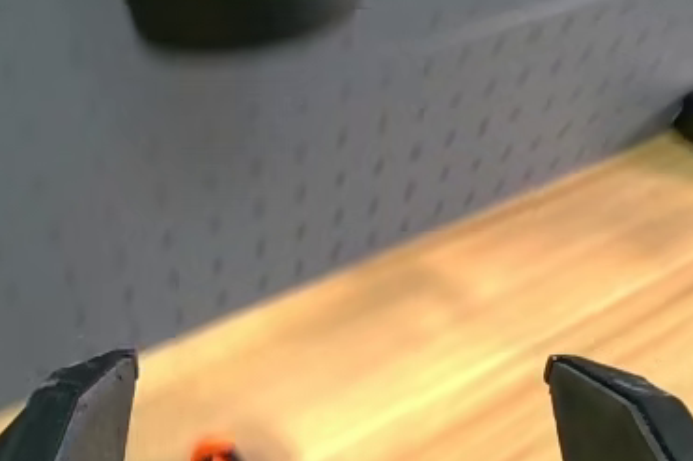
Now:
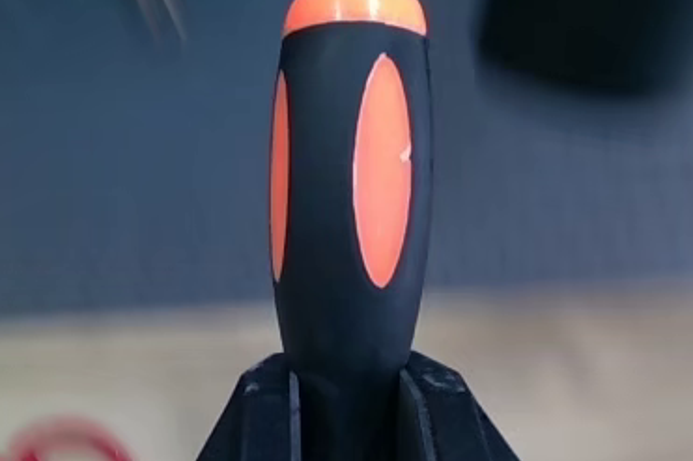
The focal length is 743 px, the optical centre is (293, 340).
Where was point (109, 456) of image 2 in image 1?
out of view
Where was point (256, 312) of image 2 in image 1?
hidden
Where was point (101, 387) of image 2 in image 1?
out of view
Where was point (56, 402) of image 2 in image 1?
out of view
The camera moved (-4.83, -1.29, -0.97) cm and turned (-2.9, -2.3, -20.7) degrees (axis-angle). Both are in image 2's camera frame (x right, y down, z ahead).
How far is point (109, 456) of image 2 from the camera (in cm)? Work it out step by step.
In image 1: out of view, so can't triangulate
Depth: about 31.3 cm
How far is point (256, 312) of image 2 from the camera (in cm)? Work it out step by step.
In image 1: hidden, so can't triangulate
Depth: about 37.8 cm
